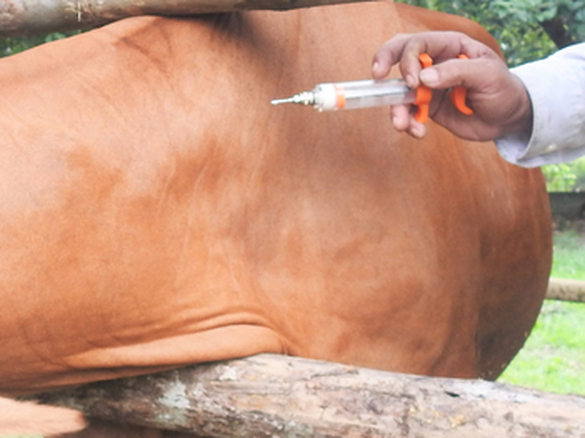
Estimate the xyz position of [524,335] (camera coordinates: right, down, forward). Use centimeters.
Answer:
(78, 39, 330)

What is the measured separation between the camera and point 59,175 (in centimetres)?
154

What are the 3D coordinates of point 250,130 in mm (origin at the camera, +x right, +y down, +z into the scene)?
(-83, -175, 1877)

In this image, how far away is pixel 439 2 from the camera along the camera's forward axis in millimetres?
9583

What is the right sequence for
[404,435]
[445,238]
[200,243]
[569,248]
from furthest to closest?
[569,248], [445,238], [200,243], [404,435]

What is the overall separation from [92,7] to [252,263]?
60 centimetres

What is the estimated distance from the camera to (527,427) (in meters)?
1.40

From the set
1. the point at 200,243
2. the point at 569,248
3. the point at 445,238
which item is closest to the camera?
the point at 200,243

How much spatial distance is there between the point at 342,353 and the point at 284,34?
68 centimetres

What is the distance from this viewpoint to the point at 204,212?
1.79 m

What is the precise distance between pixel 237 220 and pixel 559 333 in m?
5.68

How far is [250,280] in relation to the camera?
185 cm

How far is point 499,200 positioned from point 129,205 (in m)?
1.33

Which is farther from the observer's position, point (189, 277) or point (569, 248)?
point (569, 248)

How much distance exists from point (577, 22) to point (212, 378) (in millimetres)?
9044

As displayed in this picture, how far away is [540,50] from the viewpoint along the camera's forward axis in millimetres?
11473

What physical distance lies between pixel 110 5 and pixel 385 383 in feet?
2.94

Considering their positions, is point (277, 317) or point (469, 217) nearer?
point (277, 317)

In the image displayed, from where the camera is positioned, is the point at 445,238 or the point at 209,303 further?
the point at 445,238

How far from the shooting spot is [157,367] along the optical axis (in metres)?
1.70

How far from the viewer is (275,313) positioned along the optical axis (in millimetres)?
1859

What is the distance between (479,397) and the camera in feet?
4.80

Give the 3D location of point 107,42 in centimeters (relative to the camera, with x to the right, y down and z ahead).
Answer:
(-35, -33, 176)
